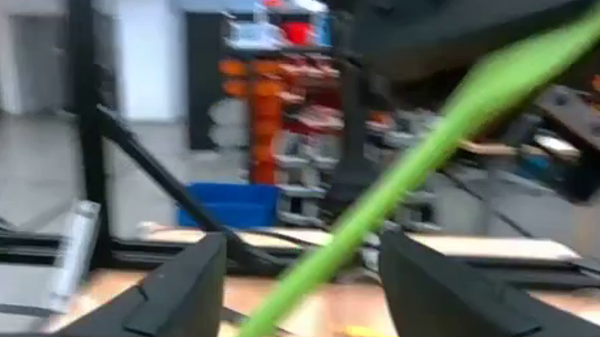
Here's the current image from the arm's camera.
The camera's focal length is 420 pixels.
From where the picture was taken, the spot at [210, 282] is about 8.3 cm away.
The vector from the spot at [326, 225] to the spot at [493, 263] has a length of 26.4 cm.
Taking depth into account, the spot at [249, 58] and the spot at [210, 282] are 276.5 cm apart.
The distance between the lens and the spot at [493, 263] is 65.0 cm.
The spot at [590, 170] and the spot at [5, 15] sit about 597.1 cm from each other.
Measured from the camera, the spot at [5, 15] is 458.1 cm away.
